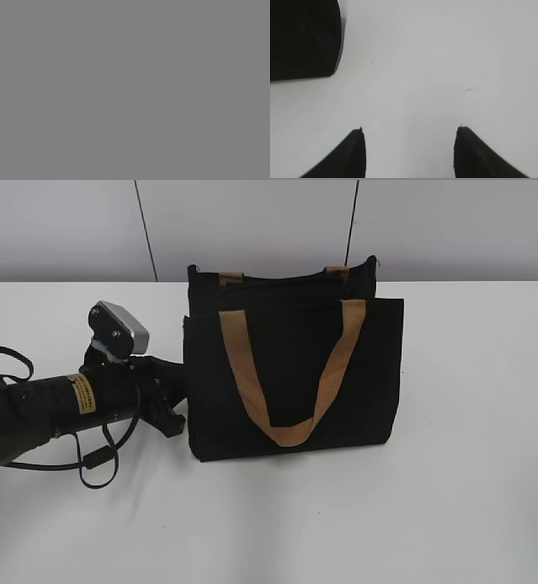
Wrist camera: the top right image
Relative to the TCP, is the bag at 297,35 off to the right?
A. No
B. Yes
A
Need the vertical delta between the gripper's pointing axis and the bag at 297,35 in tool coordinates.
7 mm up
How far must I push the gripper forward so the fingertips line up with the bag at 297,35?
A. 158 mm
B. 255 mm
B
